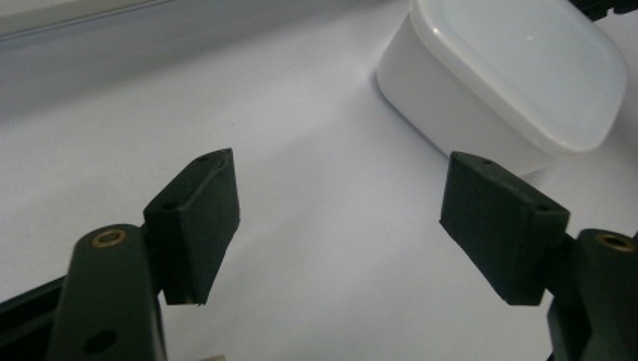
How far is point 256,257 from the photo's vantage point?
0.158 m

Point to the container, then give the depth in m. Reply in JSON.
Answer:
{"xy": [519, 74], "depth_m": 0.169}

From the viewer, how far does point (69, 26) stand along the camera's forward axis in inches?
6.75

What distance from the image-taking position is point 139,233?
6.8 cm

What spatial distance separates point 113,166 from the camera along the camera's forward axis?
6.09 inches

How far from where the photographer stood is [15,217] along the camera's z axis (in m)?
0.137

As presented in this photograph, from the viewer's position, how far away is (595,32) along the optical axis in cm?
20.7

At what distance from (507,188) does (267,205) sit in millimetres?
116

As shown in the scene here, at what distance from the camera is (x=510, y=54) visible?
0.172m

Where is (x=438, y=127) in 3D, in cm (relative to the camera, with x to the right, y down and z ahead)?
(7.3, -3.3, 20.0)

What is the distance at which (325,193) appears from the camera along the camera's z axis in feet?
0.593

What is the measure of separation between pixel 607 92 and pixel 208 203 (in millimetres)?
227

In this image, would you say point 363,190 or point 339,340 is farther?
point 363,190

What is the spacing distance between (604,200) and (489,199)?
236mm

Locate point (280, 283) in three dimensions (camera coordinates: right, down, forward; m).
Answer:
(-0.018, 0.049, 0.156)

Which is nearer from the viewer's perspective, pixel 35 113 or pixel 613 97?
pixel 35 113

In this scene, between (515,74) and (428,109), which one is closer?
(515,74)

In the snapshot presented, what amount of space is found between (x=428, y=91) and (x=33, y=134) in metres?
0.200
